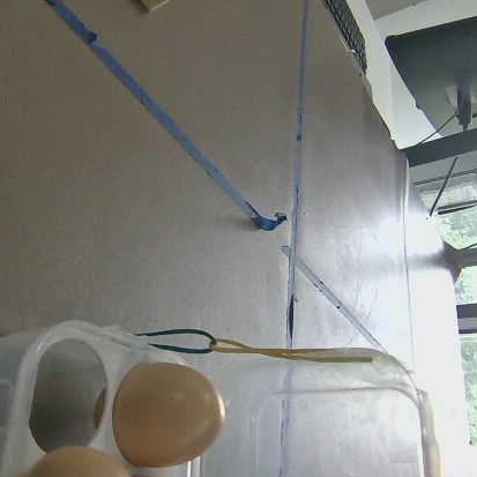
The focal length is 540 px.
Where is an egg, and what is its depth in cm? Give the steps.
Location: (166, 409)
Opposite edges: (112, 415), (223, 415)
Size in pixels = 223 - 112 = 111 px
Real size ~ 4.7 cm
Depth = focal length * real size / size in pixels = 540 * 4.7 / 111 = 22.9 cm
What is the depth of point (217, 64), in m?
0.422
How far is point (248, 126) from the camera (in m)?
0.449
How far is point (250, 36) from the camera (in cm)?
48.4
